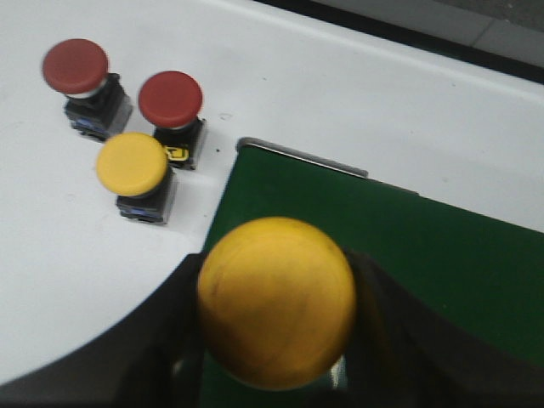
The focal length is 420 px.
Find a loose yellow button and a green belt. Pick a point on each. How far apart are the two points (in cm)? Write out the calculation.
Loose yellow button: at (131, 164), depth ≈ 23.3 cm
Green belt: at (426, 246), depth ≈ 23.9 cm
Offset in the image plane ≈ 17.3 cm
Depth offset = 23.9 - 23.3 = 0.6 cm
Total distance = √(offset in the image plane² + depth offset²) = √(17.3² + 0.6²) = 17.3 cm
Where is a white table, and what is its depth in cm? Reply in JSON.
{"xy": [340, 85], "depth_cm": 35.2}
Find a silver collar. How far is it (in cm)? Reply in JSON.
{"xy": [102, 85], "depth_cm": 26.2}
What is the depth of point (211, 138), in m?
0.33
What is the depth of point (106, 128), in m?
0.29
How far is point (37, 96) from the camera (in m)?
0.32
